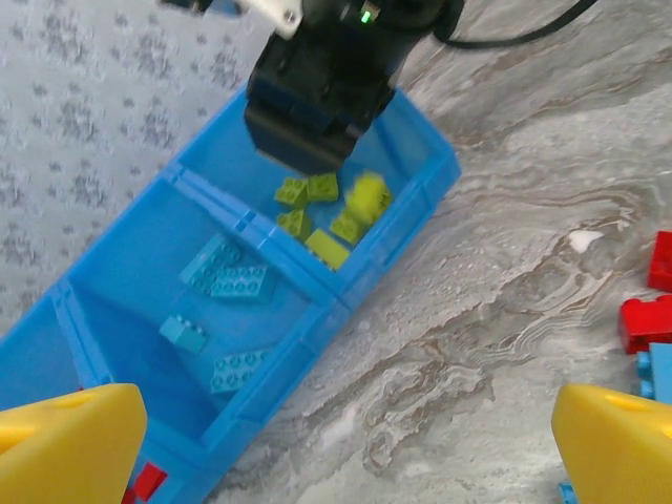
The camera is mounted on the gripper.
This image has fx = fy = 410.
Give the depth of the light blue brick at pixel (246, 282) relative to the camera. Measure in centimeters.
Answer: Approximately 40.4 centimeters
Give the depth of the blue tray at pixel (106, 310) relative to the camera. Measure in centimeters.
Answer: Approximately 38.9 centimeters
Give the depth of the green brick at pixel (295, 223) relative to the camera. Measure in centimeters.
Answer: Approximately 41.9 centimeters
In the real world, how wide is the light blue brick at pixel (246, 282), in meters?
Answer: Approximately 0.034 meters
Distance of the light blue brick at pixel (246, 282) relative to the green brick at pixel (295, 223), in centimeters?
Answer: Approximately 7.7 centimeters
